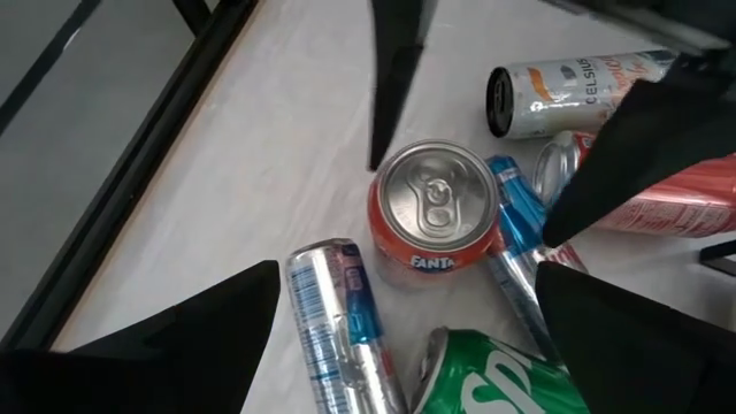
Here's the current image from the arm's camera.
### Reading this photo right to left, which comes first, the green aluminium drink can near <484, 378> or the silver can near <357, 386>? Format: JSON
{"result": "the green aluminium drink can"}

### To push the silver can near <357, 386> toward the green aluminium drink can near <484, 378>, which side of the silver can near <357, 386> does my hand go on, left or right, from the camera's view? Format: JSON
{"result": "left"}

